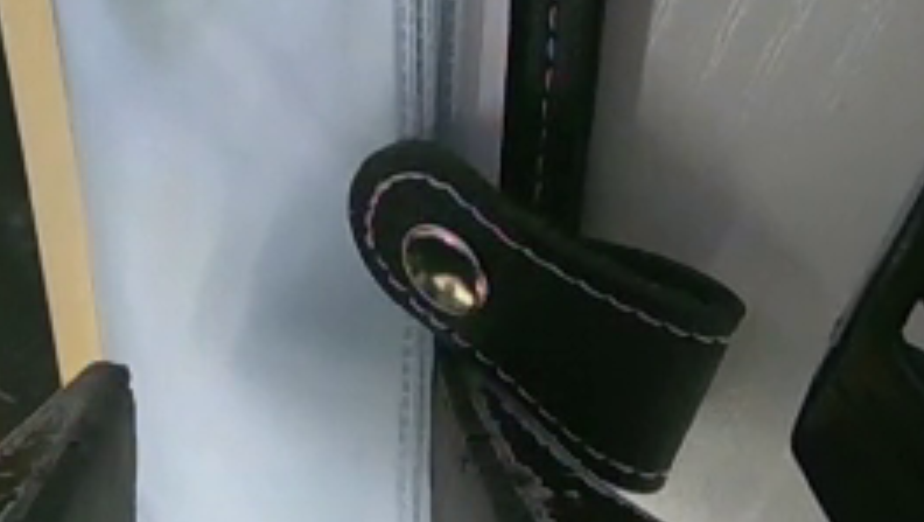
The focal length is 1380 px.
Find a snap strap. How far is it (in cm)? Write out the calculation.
Position in the image: (551, 317)
Edges: (354, 233), (699, 404)
Size in the image = sqrt((699 - 354)^2 + (404 - 233)^2) = 385 px
Actual size ≈ 3.5 cm
Distance from the camera = focal length * actual size / size in the image = 1380 * 3.5 / 385 = 12.5 cm
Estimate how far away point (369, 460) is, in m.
0.155
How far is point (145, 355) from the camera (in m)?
0.169
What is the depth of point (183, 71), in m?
0.147
